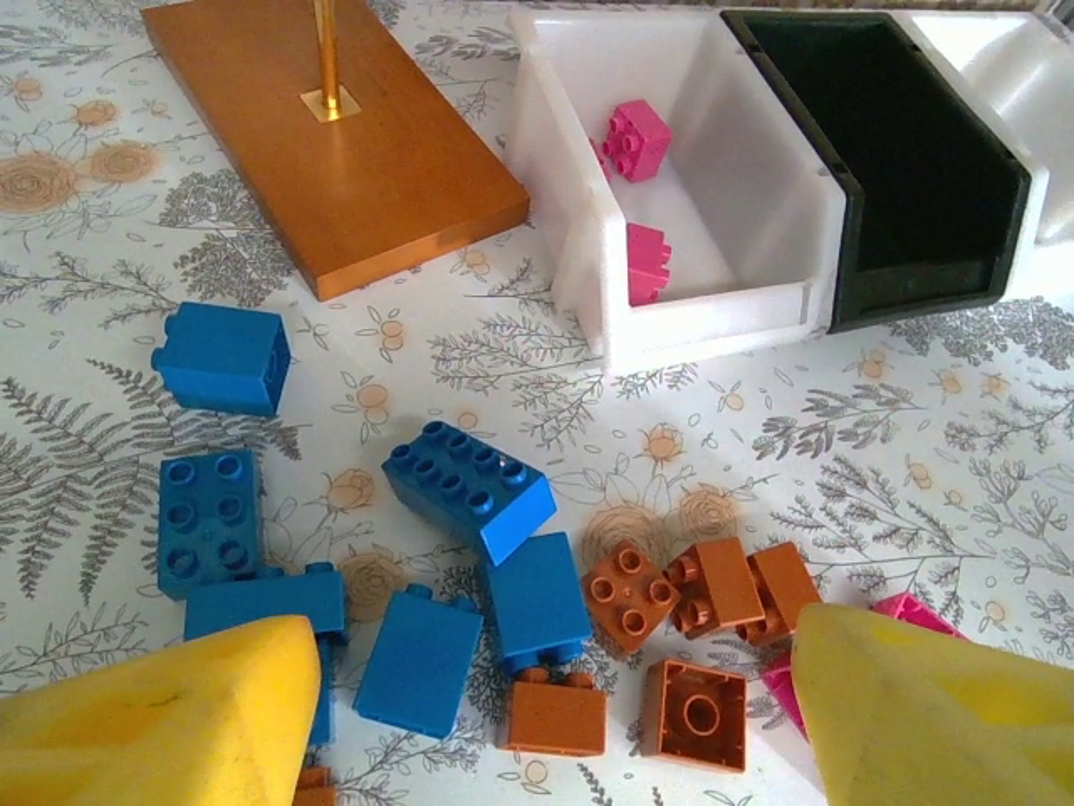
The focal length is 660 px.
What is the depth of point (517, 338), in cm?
31.8
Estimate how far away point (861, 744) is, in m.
0.076
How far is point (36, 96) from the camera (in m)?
0.335
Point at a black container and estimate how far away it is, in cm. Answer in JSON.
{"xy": [937, 192], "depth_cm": 37.1}
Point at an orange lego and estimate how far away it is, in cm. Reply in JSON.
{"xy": [710, 575], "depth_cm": 24.3}
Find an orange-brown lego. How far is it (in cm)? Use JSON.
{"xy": [695, 704], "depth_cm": 23.2}
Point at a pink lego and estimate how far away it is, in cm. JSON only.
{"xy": [640, 138], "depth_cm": 36.1}
